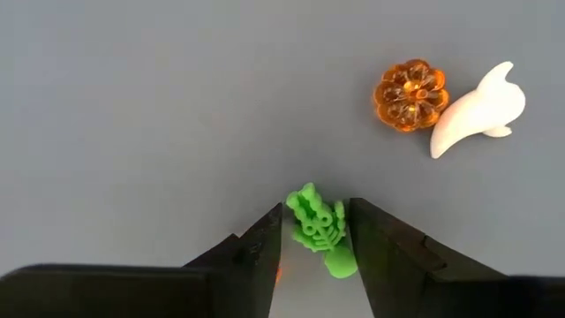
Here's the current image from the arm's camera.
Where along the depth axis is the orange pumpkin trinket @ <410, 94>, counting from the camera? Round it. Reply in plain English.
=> The orange pumpkin trinket @ <410, 94> has a depth from the camera of 9cm.
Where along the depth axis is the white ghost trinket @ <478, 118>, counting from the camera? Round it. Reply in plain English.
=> The white ghost trinket @ <478, 118> has a depth from the camera of 9cm.
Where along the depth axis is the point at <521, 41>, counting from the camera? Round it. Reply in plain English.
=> The point at <521, 41> has a depth from the camera of 10cm.
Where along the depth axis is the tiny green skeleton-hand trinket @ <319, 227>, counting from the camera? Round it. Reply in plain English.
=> The tiny green skeleton-hand trinket @ <319, 227> has a depth from the camera of 10cm.
